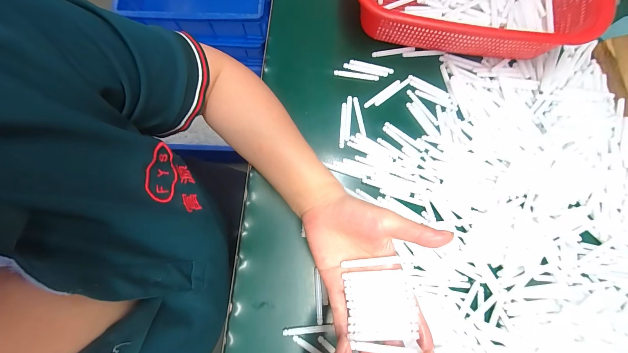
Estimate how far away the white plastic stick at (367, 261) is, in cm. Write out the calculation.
Edges: (340, 265), (401, 259)
Real size ≈ 5.6 cm
Size in the image = √((401 − 340)² + (265 − 259)²) = 61 px
Focal length ≈ 270 px
Distance from the camera = focal length × real size ÷ size in the image = 270 × 5.6 ÷ 61 = 24.8 cm
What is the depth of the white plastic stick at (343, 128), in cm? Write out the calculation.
Edges: (344, 102), (341, 148)
Real size ≈ 5.8 cm
Size in the image = √((344 − 341)² + (148 − 102)²) = 46 px
Distance from the camera = focal length × real size ÷ size in the image = 270 × 5.8 ÷ 46 = 34.0 cm
